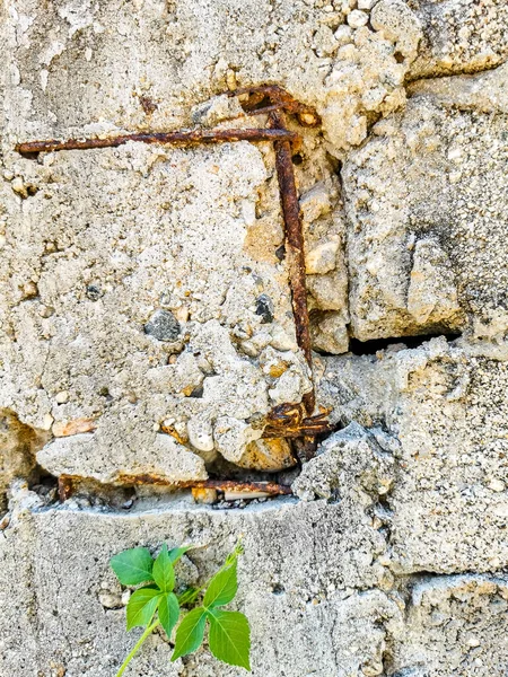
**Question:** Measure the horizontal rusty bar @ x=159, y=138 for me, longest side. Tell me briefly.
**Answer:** Around 18.4 cm long.

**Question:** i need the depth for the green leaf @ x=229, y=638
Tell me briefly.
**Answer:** 51.0 cm or so.

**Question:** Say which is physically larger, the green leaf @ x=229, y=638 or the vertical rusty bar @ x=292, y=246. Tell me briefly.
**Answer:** Larger one: the vertical rusty bar.

